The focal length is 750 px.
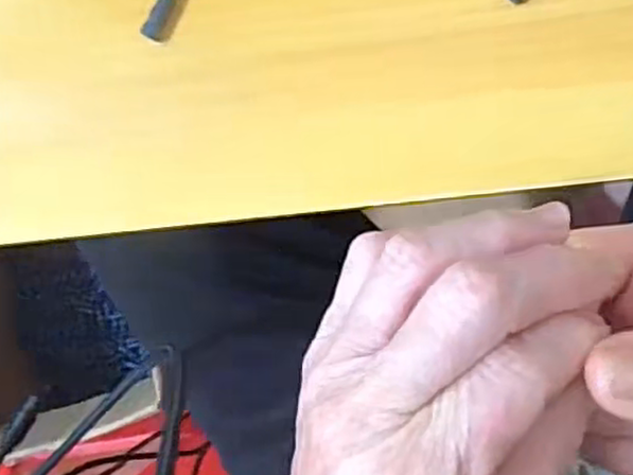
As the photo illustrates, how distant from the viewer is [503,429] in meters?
0.167

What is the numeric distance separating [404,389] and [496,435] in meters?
0.023

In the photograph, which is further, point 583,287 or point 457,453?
point 583,287

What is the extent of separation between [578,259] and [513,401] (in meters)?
0.043

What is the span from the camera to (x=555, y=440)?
0.628ft

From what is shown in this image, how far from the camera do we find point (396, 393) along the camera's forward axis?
0.171 meters

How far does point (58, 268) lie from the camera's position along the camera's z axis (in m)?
0.417

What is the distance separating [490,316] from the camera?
0.169 metres

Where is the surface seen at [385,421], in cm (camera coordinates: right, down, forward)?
(1.6, 4.2, 17.1)

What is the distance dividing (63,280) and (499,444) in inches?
12.23

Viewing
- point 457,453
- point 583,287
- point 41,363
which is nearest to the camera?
point 457,453

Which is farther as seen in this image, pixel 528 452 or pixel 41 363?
pixel 41 363

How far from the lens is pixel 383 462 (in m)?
0.166

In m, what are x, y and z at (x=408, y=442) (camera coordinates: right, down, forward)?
(0.021, 0.046, 0.167)

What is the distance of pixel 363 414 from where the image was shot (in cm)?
17.4

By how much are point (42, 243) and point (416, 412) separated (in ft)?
0.972

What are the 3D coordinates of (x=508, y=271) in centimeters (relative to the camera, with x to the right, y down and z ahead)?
(4.4, 0.8, 17.1)

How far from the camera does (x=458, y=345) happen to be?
0.554 feet

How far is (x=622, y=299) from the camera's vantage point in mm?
227

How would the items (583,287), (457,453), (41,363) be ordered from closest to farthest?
(457,453), (583,287), (41,363)

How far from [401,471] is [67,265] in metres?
0.300
